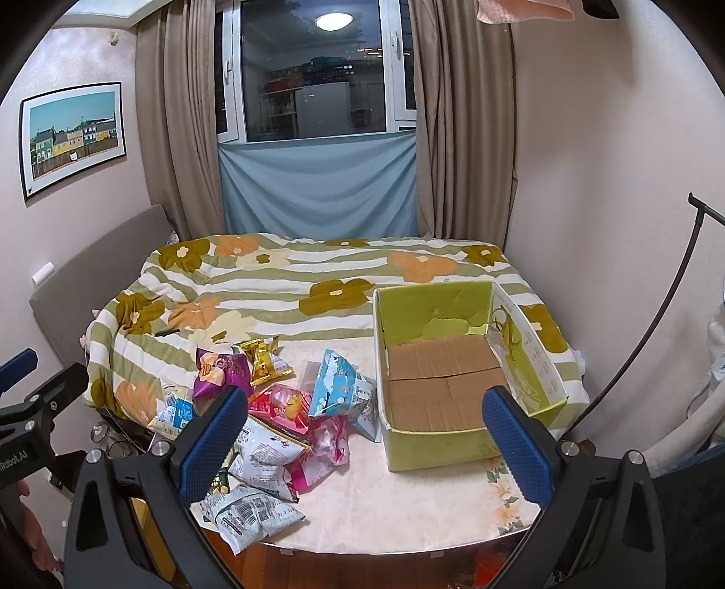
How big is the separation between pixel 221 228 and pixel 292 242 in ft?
1.775

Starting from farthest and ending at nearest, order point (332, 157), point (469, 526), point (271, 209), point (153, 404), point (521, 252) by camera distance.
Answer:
point (271, 209) > point (332, 157) > point (521, 252) > point (153, 404) > point (469, 526)

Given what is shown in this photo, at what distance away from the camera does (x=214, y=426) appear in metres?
0.079

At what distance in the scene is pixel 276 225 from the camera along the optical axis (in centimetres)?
169.2

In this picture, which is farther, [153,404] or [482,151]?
[482,151]

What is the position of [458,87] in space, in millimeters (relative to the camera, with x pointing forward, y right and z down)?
(1058, 496, -1174)

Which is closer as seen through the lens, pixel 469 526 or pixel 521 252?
pixel 469 526

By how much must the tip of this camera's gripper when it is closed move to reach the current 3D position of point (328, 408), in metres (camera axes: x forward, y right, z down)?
(0.234, -0.050, 0.100)

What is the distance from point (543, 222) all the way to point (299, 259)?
118.1 centimetres

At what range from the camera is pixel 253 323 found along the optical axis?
3.104ft

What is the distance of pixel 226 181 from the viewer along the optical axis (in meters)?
1.501

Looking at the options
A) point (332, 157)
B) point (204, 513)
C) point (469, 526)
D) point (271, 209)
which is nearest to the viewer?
point (204, 513)

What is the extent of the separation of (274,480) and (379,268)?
3.149 feet

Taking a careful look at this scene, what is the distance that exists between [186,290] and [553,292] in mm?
1682

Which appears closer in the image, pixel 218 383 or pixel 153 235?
pixel 218 383

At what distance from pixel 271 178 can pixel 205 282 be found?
2.554 feet

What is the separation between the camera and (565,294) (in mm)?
956

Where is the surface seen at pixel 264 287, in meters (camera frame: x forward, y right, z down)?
(1.107, -0.417, -0.088)

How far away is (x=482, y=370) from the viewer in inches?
18.84

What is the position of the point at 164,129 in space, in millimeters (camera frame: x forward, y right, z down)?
(1079, -1207, -1086)

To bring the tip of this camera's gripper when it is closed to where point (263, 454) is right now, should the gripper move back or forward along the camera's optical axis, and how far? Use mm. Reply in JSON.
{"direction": "forward", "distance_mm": 171}

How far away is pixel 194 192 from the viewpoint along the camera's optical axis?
1329mm

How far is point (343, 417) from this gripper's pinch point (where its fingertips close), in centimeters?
29.0

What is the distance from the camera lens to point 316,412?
0.360 meters

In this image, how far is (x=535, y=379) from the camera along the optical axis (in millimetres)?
360

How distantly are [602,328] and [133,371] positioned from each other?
1.687 metres

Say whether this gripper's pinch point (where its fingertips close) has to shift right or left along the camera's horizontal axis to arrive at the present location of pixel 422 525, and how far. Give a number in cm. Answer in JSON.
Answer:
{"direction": "right", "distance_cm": 7.5}
